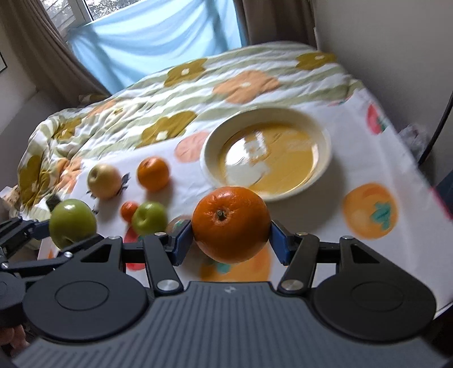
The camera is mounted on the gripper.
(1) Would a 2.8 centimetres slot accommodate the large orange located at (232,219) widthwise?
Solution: no
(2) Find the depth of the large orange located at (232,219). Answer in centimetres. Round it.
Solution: 12 centimetres
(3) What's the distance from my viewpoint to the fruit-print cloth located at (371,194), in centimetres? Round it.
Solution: 25 centimetres
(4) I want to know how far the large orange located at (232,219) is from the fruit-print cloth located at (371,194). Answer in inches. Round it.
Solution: 9 inches
